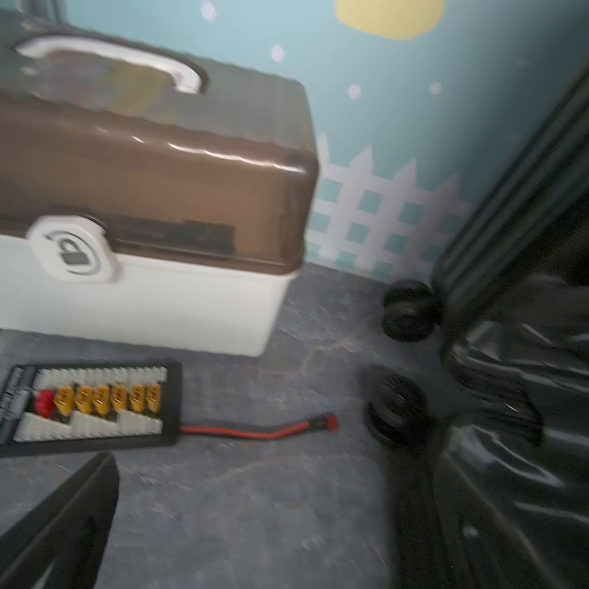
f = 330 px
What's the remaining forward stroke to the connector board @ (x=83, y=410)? ~13cm.
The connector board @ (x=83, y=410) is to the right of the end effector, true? No.
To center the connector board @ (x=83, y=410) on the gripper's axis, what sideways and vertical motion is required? Left 15cm, then down 12cm.
